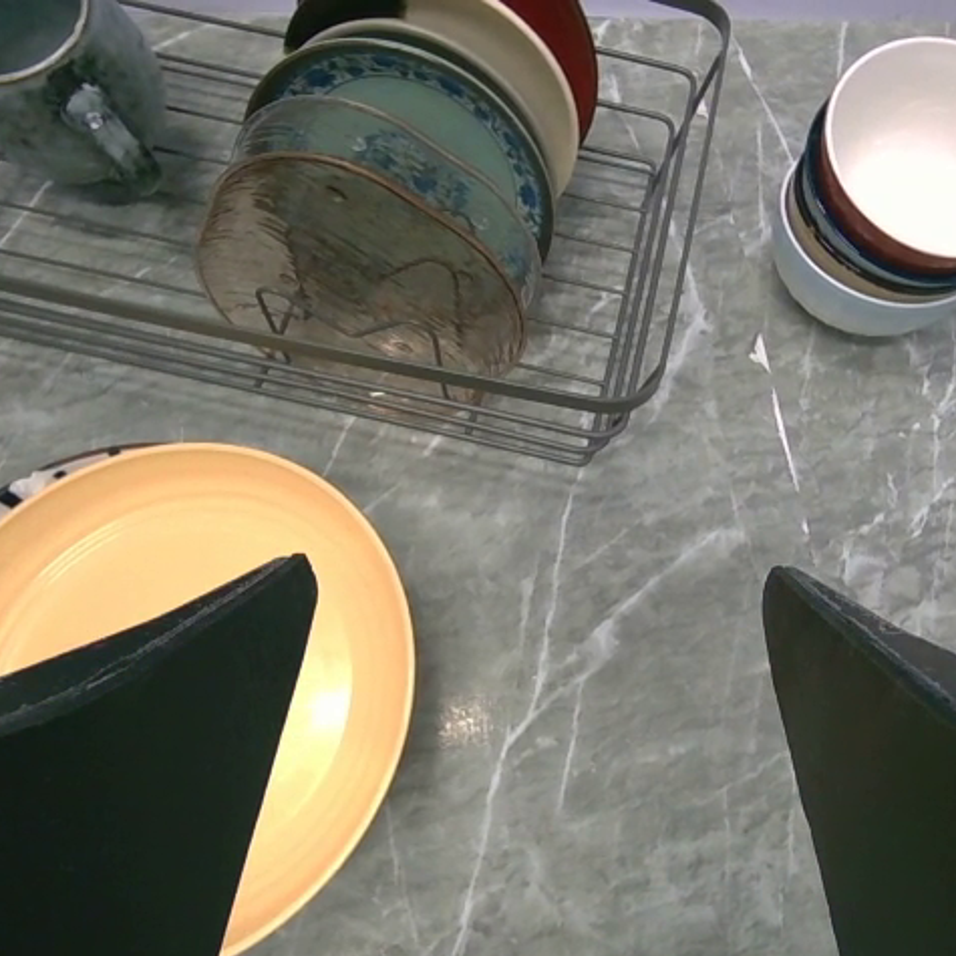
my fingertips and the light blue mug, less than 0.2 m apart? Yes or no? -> no
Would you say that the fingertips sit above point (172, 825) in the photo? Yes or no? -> yes
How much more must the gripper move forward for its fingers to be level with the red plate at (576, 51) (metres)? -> ~0.317 m
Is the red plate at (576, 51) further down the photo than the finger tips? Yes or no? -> no
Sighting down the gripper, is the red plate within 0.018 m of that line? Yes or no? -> no
